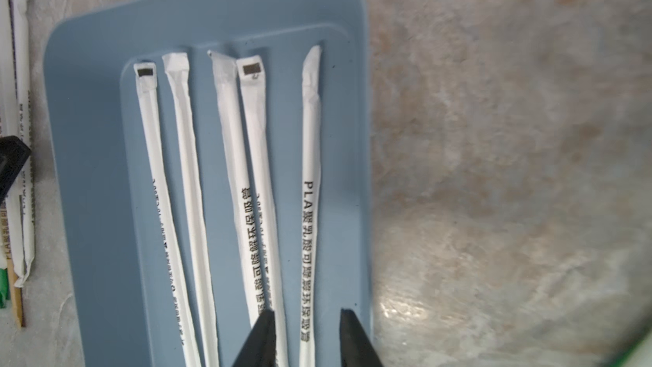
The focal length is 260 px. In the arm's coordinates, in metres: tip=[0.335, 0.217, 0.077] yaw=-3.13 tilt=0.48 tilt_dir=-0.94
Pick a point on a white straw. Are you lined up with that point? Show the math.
White straw: at (312, 103)
Going straight down, the gripper lands at: (349, 259)
Gap right in the image ≈ -0.020 m
Gap up in the image ≈ 0.082 m
Image right, in the arm's axes = (cos(yaw), sin(yaw)) = (cos(-3.13), sin(-3.13)) = (-1.000, -0.012)
Image up, in the arm's axes = (-sin(yaw), cos(yaw)) = (0.012, -1.000)
Move = gap right × image right + gap up × image up = -0.020 × (-1.000, -0.012) + 0.082 × (0.012, -1.000) = (0.021, -0.082) m
New position = tip + move = (0.335, 0.217) + (0.021, -0.082) = (0.356, 0.135) m
Distance to move = √(0.021² + (-0.082)²) = 0.085 m
Lined up (within 0.02 m)? 0.085 ≥ 0.02, so no
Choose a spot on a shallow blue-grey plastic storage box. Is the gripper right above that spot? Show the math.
Shallow blue-grey plastic storage box: at (278, 7)
Going straight down, the gripper lands at: (349, 259)
Gap right in the image ≈ -0.034 m
Gap up in the image ≈ 0.124 m
Image right, in the arm's axes = (cos(yaw), sin(yaw)) = (cos(-3.13), sin(-3.13)) = (-1.000, -0.012)
Image up, in the arm's axes = (-sin(yaw), cos(yaw)) = (0.012, -1.000)
Move = gap right × image right + gap up × image up = -0.034 × (-1.000, -0.012) + 0.124 × (0.012, -1.000) = (0.035, -0.124) m
New position = tip + move = (0.335, 0.217) + (0.035, -0.124) = (0.370, 0.093) m
Distance to move = √(0.035² + (-0.124)²) = 0.129 m
Lined up (within 0.02 m)? 0.129 ≥ 0.02, so no
